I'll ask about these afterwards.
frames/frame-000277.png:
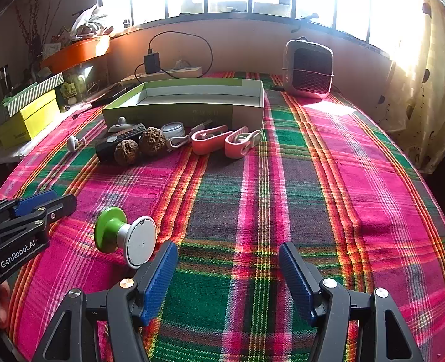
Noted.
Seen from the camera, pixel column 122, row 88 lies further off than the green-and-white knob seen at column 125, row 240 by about 346 mm.
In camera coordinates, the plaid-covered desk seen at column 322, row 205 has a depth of 149 mm.
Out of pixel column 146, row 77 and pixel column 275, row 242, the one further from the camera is pixel column 146, row 77.
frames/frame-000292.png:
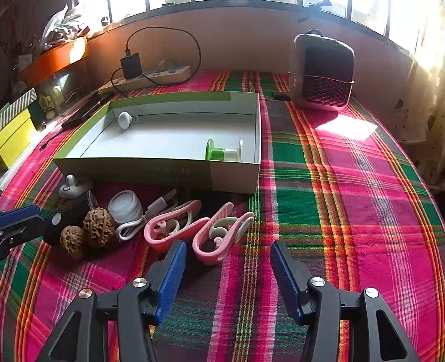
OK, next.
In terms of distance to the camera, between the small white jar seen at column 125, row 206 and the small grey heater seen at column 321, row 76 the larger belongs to the small grey heater.
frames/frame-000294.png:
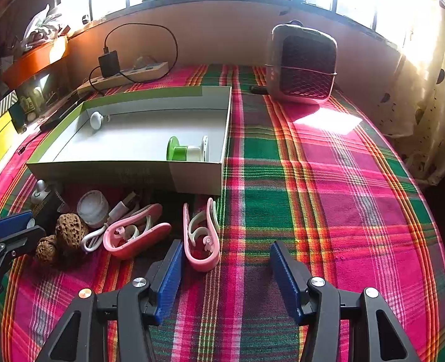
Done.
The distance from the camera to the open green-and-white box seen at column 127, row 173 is 140 mm.
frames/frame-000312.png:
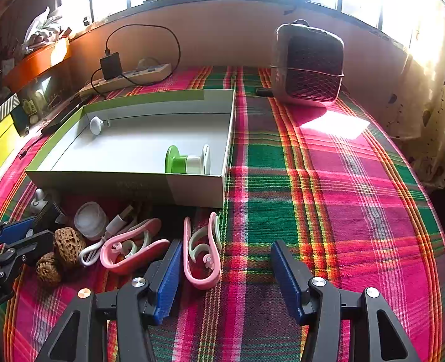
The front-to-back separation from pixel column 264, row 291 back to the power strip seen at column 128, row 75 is 270 mm.
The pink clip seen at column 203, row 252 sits 121 mm from the camera.
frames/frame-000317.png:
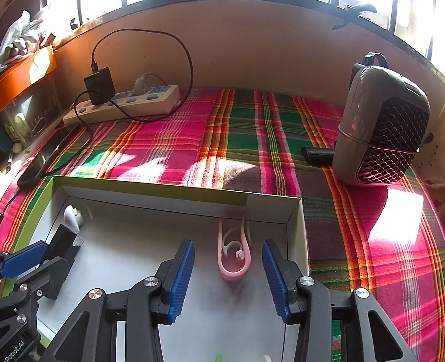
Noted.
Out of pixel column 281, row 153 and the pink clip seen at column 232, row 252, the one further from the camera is pixel column 281, row 153.
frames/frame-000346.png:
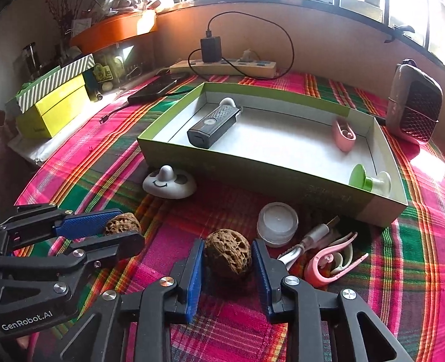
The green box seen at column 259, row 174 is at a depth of 138 mm.
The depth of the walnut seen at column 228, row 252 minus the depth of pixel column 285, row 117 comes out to -137 mm.
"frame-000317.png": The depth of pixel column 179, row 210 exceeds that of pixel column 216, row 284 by 35 mm.
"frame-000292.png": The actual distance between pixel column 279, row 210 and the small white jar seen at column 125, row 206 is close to 124 mm.
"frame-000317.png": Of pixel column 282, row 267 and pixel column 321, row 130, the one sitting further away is pixel column 321, row 130.
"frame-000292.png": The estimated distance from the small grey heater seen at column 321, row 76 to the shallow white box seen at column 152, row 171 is 274 mm.
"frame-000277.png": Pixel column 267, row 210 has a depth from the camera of 146 mm.
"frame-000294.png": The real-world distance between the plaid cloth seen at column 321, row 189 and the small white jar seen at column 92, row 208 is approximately 195 mm.
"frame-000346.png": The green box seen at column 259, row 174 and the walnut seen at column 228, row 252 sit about 64 mm from each other.
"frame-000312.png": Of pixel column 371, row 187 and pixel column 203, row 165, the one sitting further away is pixel column 371, row 187.
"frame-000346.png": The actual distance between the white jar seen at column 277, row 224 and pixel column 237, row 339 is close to 77 mm.
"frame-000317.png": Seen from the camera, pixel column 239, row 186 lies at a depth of 179 mm.
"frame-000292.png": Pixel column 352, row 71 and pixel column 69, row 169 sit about 429 mm from each other.
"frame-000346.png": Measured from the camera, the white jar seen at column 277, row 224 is 116 mm away.
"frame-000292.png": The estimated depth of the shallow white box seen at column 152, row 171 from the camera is 160 mm.
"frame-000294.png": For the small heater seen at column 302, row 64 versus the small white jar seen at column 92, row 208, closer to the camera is the small white jar.
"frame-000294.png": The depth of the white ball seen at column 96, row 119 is 217 mm.
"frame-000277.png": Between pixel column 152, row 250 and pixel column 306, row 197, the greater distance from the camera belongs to pixel column 306, row 197.
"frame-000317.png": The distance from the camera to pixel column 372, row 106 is 114 mm.
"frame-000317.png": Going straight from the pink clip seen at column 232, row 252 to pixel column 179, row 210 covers 59 mm.
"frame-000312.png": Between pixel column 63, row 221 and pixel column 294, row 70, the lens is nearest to pixel column 63, row 221.
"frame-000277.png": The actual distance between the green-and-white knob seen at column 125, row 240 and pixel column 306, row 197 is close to 144 mm.
